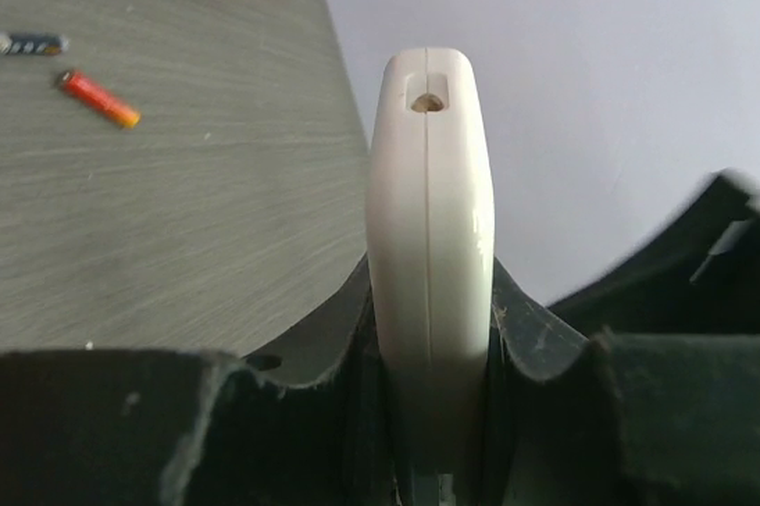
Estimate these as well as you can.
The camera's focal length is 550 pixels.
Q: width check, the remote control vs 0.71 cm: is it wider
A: Yes
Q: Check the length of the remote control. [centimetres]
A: About 7.3 cm
